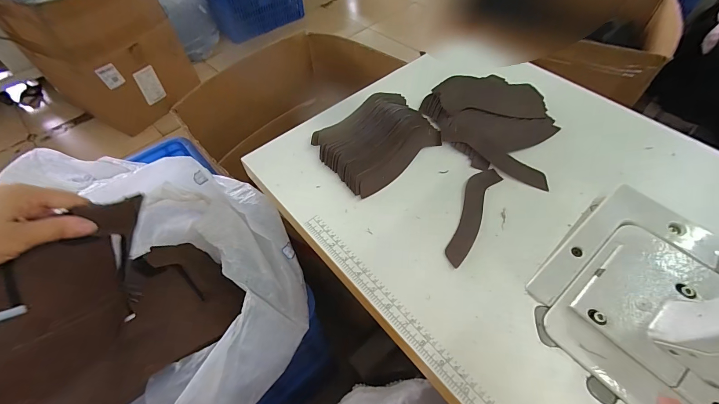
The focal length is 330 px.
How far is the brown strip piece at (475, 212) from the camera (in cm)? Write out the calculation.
Edges: (493, 168), (450, 263)
Real span ≈ 13.7 cm
Span in the image = √((493 − 450)² + (263 − 168)²) = 104 px
Depth = focal length × real span / span in the image = 330 × 13.7 / 104 = 43.5 cm
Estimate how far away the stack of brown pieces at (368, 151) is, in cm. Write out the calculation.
Edges: (334, 172), (417, 110)
Real span ≈ 15.7 cm
Span in the image = √((417 − 334)² + (172 − 110)²) = 104 px
Depth = focal length × real span / span in the image = 330 × 15.7 / 104 = 49.8 cm
